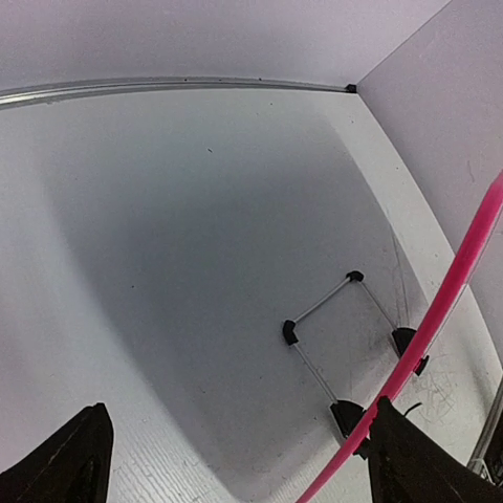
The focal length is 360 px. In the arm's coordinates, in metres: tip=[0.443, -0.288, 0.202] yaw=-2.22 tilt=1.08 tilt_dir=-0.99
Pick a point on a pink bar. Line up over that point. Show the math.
Pink bar: pixel (489, 210)
Spot straight below the gripper: (110, 423)
Offset right in the image ≈ 0.043 m
Offset up in the image ≈ 0.050 m
Image right, in the arm's axes = (cos(yaw), sin(yaw)) = (cos(-2.22), sin(-2.22)) = (-0.605, -0.797)
Image up, in the arm's axes = (-sin(yaw), cos(yaw)) = (0.797, -0.605)
Move = offset right × image right + offset up × image up = 0.043 × (-0.605, -0.797) + 0.050 × (0.797, -0.605) = (0.014, -0.065) m
Target = tip + move = (0.443, -0.288) + (0.014, -0.065) = (0.457, -0.353) m
Distance to move = √(0.014² + (-0.065)²) = 0.066 m
Lined up to begin with (within 0.02 m)? 0.066 ≥ 0.02, so no
